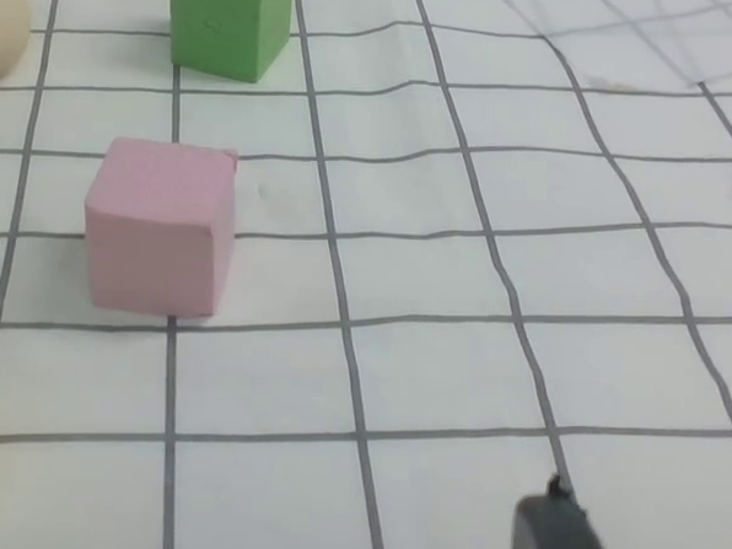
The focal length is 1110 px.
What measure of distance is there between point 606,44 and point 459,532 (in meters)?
0.241

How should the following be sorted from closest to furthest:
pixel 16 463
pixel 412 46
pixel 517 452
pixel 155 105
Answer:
pixel 16 463, pixel 517 452, pixel 155 105, pixel 412 46

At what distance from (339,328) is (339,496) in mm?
58

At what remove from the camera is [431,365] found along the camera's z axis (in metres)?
0.301

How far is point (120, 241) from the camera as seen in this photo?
29.0 cm

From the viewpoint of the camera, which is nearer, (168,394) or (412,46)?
(168,394)

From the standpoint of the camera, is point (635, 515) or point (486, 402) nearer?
point (635, 515)

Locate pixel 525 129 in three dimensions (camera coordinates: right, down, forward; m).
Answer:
(0.054, -0.049, 0.391)

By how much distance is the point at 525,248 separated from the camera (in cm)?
34.2

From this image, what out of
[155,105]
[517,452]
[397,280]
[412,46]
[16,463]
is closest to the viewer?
[16,463]

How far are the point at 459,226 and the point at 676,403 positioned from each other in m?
0.085

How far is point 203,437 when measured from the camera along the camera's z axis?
274 mm

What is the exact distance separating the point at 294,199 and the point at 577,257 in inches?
3.45

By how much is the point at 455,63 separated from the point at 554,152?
0.061m

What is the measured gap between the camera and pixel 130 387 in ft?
0.930

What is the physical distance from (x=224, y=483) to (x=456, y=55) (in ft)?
0.712

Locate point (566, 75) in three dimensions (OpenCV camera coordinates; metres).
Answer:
(0.072, -0.072, 0.420)

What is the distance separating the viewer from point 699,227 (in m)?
0.358

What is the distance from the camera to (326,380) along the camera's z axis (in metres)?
0.293

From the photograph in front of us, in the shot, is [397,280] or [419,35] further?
[419,35]

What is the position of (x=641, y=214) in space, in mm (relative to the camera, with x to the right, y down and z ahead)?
(85, -18, 359)

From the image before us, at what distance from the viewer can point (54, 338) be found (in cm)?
29.4

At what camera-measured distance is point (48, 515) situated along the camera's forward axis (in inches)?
9.88
